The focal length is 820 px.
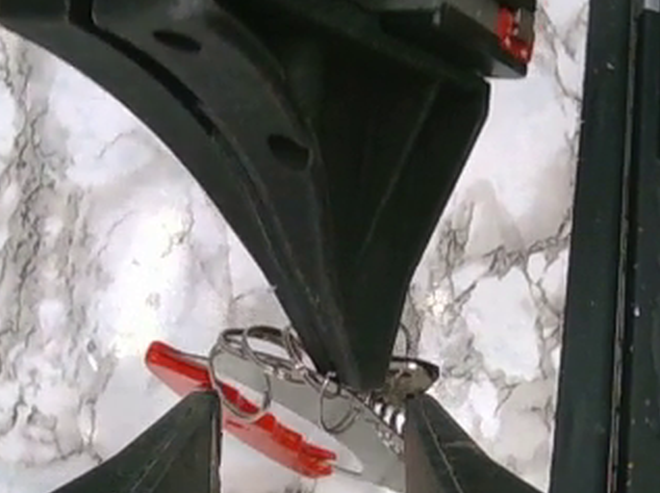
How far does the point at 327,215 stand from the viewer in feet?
0.545

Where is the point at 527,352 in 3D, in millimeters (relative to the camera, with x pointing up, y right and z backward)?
(-52, 96, -392)

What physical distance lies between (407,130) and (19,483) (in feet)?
0.767

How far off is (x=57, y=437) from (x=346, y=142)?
0.222 m

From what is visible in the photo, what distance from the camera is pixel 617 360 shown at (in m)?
0.409

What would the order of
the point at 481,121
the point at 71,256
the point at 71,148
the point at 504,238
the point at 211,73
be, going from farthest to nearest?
the point at 504,238
the point at 71,148
the point at 71,256
the point at 481,121
the point at 211,73

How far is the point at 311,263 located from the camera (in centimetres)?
17.6

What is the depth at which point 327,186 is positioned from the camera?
0.529 ft

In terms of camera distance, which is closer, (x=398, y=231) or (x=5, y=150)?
(x=398, y=231)

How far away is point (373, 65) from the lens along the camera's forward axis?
169mm

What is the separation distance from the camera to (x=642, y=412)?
0.392 metres

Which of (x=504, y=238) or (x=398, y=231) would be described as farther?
(x=504, y=238)

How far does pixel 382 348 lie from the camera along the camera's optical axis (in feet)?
0.665

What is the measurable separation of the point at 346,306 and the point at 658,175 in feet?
1.080

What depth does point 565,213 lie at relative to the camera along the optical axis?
1.413 feet

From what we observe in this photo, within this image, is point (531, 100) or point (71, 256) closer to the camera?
point (71, 256)

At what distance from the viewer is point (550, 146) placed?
44.8 cm

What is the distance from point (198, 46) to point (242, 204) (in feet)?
0.165

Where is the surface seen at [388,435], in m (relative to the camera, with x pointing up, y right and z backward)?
(-0.051, 0.016, -0.216)

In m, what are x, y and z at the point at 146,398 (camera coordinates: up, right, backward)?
(-0.065, -0.078, -0.347)

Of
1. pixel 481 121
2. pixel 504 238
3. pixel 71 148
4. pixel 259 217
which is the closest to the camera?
pixel 259 217

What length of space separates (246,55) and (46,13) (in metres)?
0.034

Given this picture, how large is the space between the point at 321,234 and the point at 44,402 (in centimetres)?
21.7
